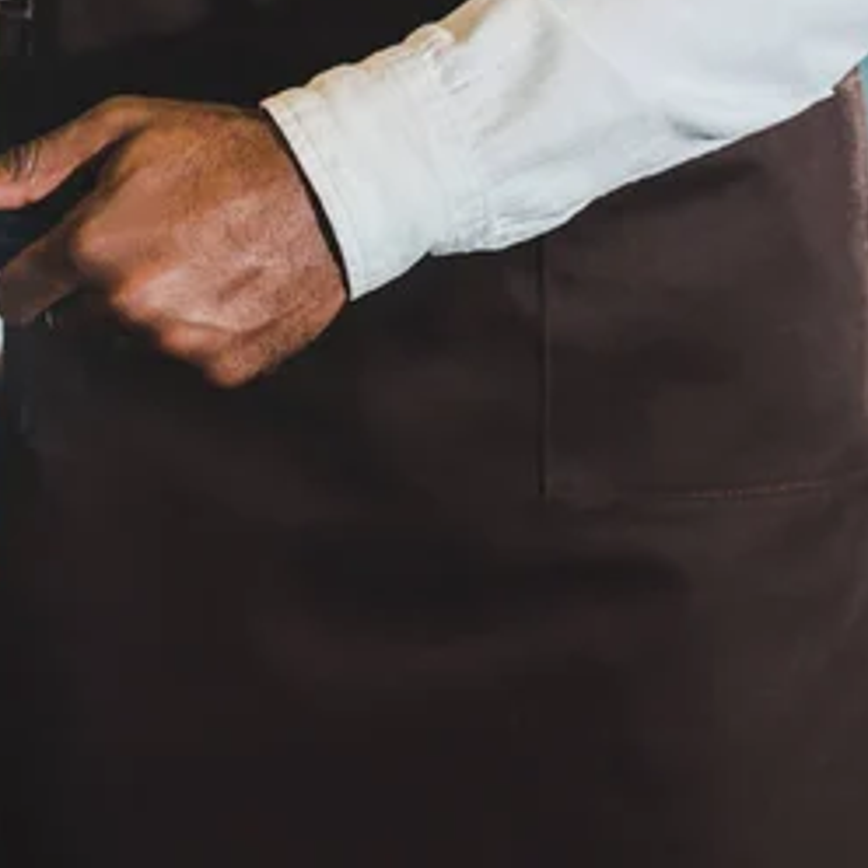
Query: distance camera the shirt cuff at (383, 159)
(in metres)
Result: ~1.63 m.
Query: From the camera, how far is point (754, 19) (metres)?
Result: ~1.62 m.
Query: What is the distance between the camera and point (407, 666) (metres)?
Result: ~1.85 m.
Query: How distant is the shirt cuff at (383, 159) from point (54, 40) (metres)?
Result: ~0.30 m.
Query: What is the distance between the camera and point (530, 635) (metres)?
Result: ~1.82 m.
